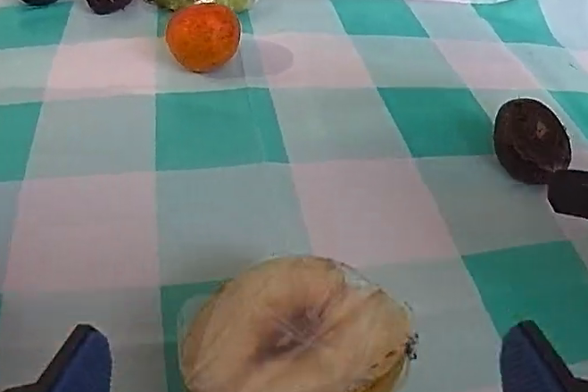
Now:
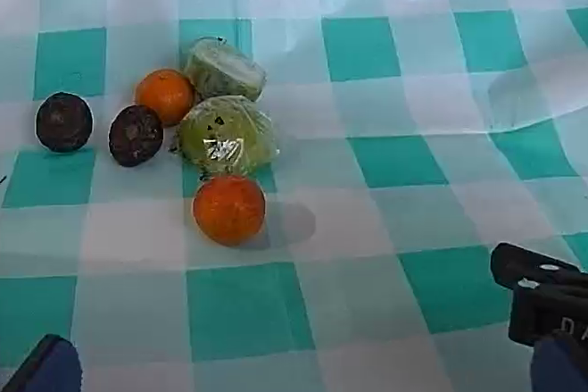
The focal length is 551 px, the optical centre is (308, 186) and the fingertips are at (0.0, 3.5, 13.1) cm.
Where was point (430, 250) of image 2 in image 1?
[411, 87]
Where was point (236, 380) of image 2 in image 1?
[202, 186]
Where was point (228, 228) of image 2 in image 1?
[201, 48]
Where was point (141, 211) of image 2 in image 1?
[113, 48]
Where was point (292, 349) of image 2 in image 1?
[264, 161]
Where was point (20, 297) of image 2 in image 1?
out of view
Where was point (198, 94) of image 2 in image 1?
out of view
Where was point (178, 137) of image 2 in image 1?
out of view
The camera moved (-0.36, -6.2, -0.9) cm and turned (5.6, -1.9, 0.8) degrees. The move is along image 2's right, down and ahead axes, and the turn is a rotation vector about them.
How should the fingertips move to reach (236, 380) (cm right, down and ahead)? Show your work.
In image 1: (202, 186)
Lens distortion: too large to triangulate
Estimated depth ~ 22.9 cm
Right of the camera ~ -3.2 cm
Down from the camera ~ 8.5 cm
Offset = (right, down, depth) - fingertips = (-3.2, 8.5, 22.9) - (0.0, 3.5, 13.1) = (-3.2, 5.0, 9.8) cm
Is that point where the fingertips would close? no
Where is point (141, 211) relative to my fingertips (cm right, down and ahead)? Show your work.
In image 1: (113, 48)
Lens distortion: too large to triangulate
Estimated depth ~ 30.8 cm
Right of the camera ~ -9.6 cm
Down from the camera ~ 1.5 cm
Offset = (right, down, depth) - fingertips = (-9.6, 1.5, 30.8) - (0.0, 3.5, 13.1) = (-9.6, -2.0, 17.7) cm
Is that point where the fingertips would close? no
